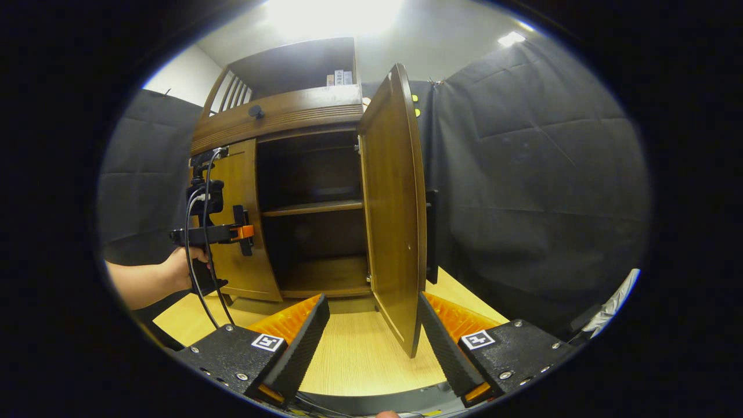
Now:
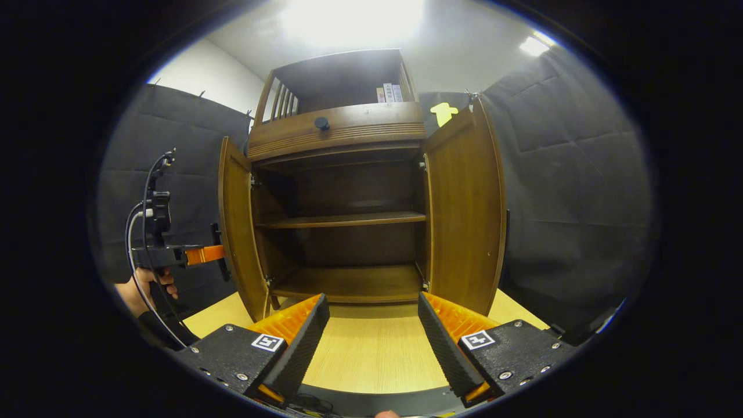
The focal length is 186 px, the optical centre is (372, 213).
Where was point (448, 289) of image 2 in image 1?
[384, 281]
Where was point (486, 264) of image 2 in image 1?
[409, 256]
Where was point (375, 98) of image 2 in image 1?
[326, 86]
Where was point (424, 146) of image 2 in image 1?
[358, 128]
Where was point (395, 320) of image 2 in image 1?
[342, 317]
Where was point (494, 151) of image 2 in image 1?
[408, 118]
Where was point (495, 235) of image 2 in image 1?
[413, 220]
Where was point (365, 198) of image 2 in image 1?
[310, 187]
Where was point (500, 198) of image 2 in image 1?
[414, 174]
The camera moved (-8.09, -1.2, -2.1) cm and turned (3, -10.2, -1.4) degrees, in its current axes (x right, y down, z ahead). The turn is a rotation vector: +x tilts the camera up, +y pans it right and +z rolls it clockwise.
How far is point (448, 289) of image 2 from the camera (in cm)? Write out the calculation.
In image 1: (384, 281)
Lens distortion: too large to triangulate
Estimated depth: about 34.2 cm
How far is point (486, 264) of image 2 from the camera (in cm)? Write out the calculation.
In image 1: (409, 256)
Lens distortion: too large to triangulate
Estimated depth: about 21.3 cm
